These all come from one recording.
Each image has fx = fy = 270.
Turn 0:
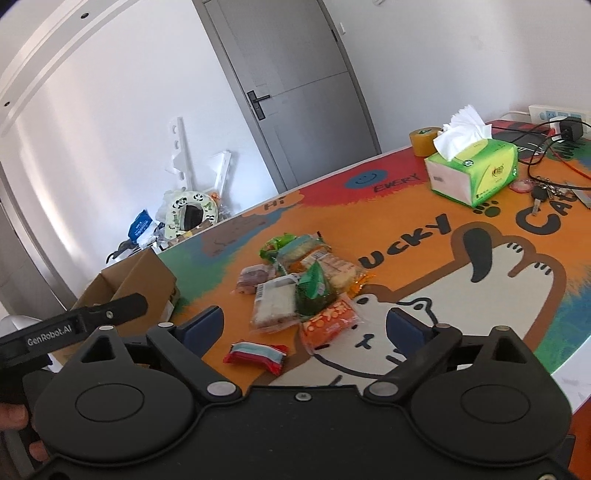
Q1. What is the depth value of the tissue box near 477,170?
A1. approximately 0.303 meters

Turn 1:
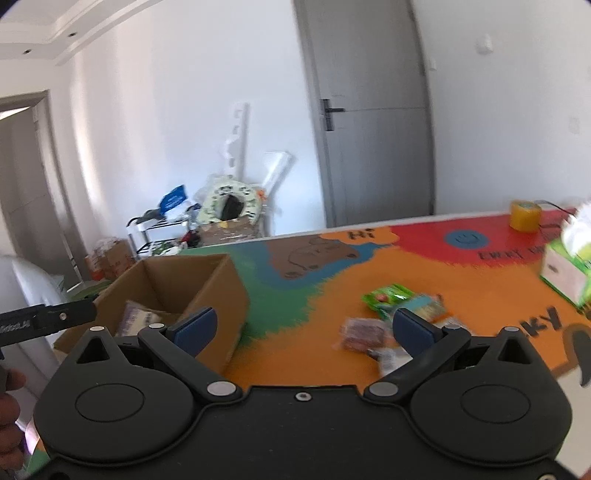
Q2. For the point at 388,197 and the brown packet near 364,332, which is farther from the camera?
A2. the point at 388,197

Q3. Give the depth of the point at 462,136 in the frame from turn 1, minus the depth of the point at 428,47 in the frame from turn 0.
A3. 0.499 meters

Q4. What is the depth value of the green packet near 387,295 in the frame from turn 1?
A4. approximately 0.334 meters

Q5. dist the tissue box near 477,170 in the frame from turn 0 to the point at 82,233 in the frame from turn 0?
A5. approximately 2.864 meters

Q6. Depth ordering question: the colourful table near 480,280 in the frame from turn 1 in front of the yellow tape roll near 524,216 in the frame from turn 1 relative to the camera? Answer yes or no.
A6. yes

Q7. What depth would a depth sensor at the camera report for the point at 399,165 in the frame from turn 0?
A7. approximately 0.559 meters

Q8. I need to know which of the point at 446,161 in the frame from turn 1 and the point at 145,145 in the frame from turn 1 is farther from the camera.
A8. the point at 145,145 in the frame from turn 1

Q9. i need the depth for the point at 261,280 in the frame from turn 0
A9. approximately 0.357 meters

